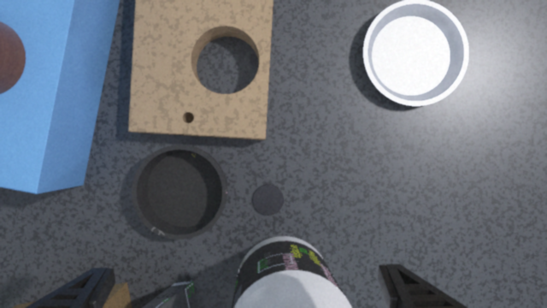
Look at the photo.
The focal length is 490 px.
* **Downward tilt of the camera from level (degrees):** 88
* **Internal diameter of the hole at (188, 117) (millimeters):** 6
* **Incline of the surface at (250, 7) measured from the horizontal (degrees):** 0
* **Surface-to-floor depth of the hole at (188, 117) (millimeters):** 12
